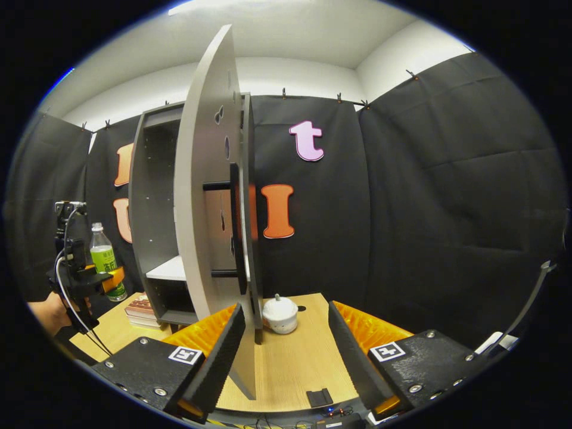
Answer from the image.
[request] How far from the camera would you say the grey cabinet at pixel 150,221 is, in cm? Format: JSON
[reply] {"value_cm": 50.7}
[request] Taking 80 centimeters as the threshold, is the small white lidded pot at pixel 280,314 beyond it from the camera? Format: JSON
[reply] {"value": false}
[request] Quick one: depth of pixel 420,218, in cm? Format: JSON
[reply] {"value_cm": 71.5}
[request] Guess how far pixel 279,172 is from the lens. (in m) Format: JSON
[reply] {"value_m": 0.880}
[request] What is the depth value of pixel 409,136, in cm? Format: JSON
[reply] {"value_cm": 70.9}
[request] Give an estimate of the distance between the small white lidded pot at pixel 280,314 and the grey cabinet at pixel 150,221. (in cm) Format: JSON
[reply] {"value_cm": 55.0}
